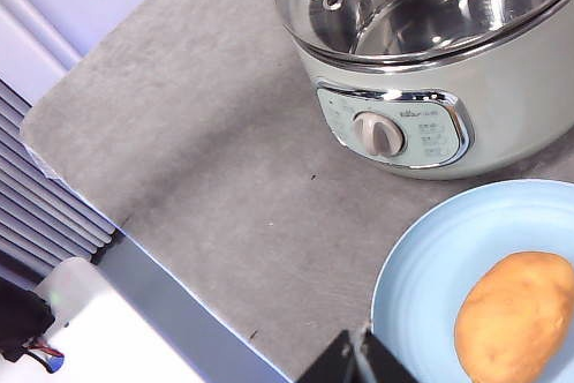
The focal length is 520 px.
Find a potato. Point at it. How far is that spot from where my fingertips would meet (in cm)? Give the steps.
Where the fingertips would meet: pixel (355, 343), depth ≈ 13.4 cm
Potato: pixel (514, 316), depth ≈ 30.2 cm
Ahead = object depth - fingertip depth = 30.2 - 13.4 = 16.8 cm
Right of the fingertips ≈ 9.2 cm
Down from the fingertips ≈ 1.7 cm
Total distance = √(ahead² + right² + down²) = √(16.8² + 9.2² + 1.7²) = 19.2 cm
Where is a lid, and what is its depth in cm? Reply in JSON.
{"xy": [359, 14], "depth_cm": 44.1}
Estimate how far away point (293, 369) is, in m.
0.397
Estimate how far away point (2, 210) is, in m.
1.395
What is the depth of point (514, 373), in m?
0.303
